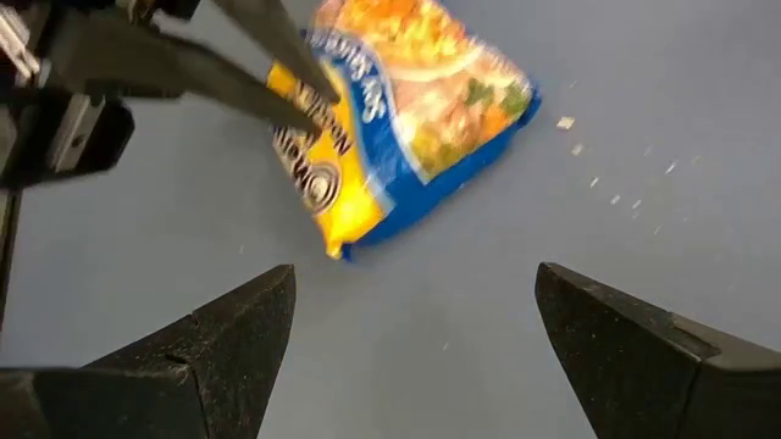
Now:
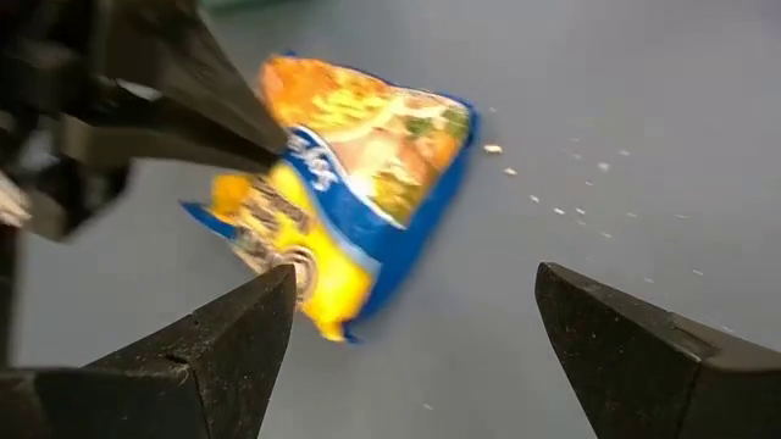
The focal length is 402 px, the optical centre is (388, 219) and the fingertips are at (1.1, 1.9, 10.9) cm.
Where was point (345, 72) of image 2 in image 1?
[432, 6]
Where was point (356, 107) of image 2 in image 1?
[428, 48]
